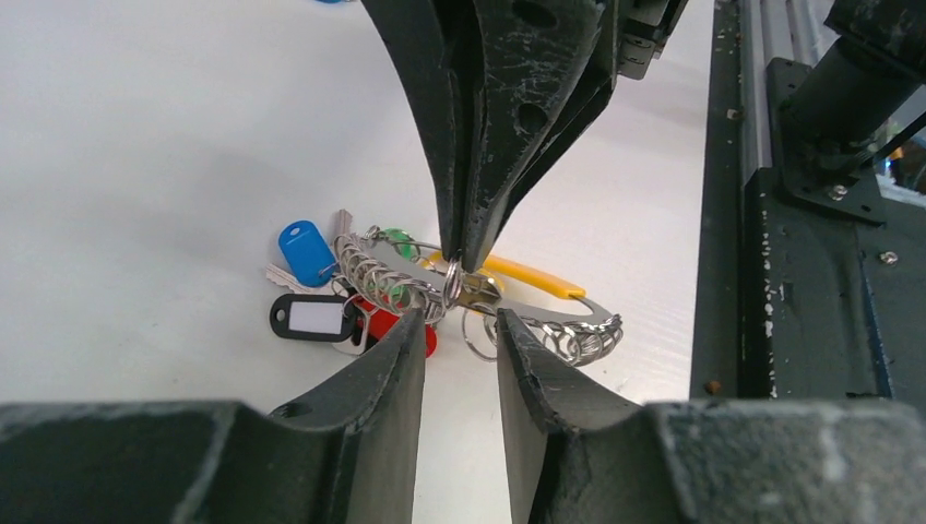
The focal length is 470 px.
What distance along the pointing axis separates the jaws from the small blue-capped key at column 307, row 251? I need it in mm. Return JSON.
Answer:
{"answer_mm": 78}
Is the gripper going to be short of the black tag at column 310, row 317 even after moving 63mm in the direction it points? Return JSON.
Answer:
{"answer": false}
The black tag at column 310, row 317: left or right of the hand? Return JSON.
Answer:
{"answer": "left"}
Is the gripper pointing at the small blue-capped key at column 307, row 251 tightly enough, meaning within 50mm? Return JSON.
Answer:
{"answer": false}
